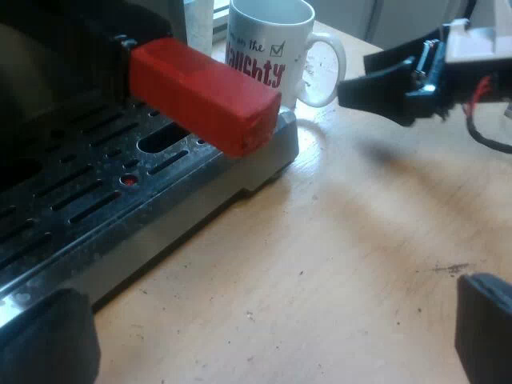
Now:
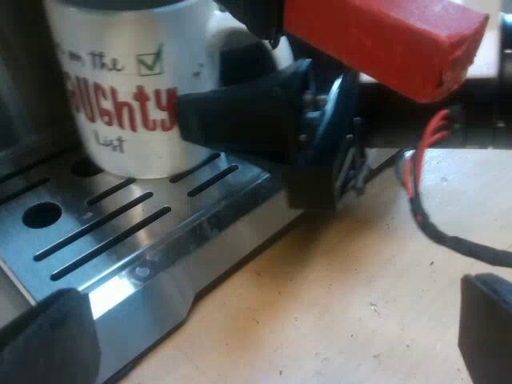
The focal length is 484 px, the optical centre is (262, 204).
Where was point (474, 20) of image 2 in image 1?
[268, 98]
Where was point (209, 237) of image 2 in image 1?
[91, 261]
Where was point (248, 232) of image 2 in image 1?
[131, 254]
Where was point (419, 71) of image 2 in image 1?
[228, 137]
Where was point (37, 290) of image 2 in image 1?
out of view
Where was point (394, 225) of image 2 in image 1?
[271, 240]
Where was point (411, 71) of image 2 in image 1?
[223, 136]
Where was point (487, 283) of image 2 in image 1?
on the gripper
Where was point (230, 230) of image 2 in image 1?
[112, 253]
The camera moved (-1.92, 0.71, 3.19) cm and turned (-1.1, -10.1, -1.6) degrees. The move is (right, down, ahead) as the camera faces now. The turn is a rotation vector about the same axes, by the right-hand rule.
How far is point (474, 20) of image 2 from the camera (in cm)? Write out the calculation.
Same point in image 1: (268, 98)
Lens distortion: small
Corrected for the turn = (268, 98) rotated by (1.1, 10.1, 1.6) degrees = (358, 88)
Disparity in x = 358 - 474 = -116 px
Pixels from centre = 358 - 262 = 96 px
Depth = (focal length * move right - pixels from centre * move ahead) / disparity = (484 * (-1.92) - 96 * 3.19) / (-116) = (-929.28 - 306.24) / (-116) = -1235.52 / (-116) = 10.7 cm
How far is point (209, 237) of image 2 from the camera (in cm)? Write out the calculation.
Same point in image 1: (91, 261)
Lens distortion: small
Corrected for the turn = (91, 261) rotated by (1.1, 10.1, 1.6) degrees = (181, 246)
Disparity in x = 181 - 209 = -28 px
Pixels from centre = 181 - 262 = -81 px
Depth = (focal length * move right - pixels from centre * move ahead) / disparity = (484 * (-1.92) - (-81) * 3.19) / (-28) = (-929.28 - (-258.39)) / (-28) = -670.89 / (-28) = 24.0 cm
